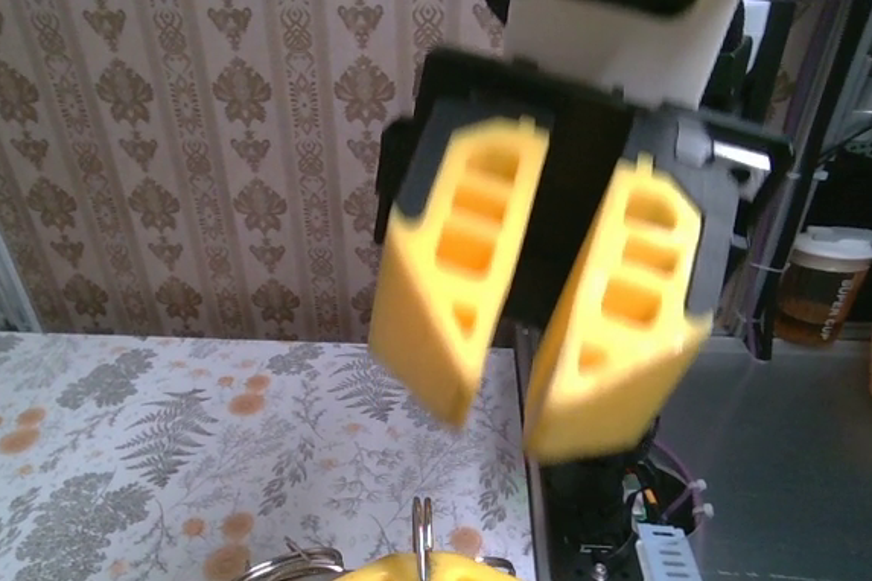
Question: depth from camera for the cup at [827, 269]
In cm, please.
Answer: ~69.0 centimeters

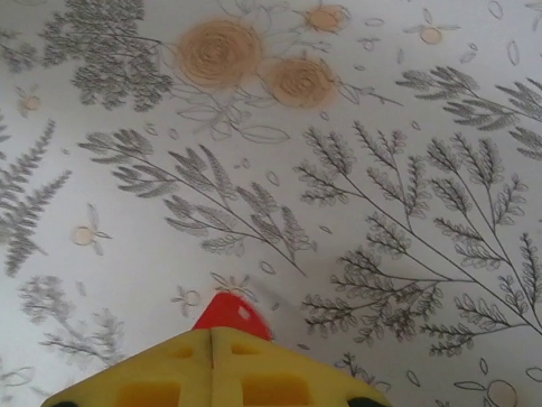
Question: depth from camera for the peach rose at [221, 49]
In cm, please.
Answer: ~20.8 centimeters

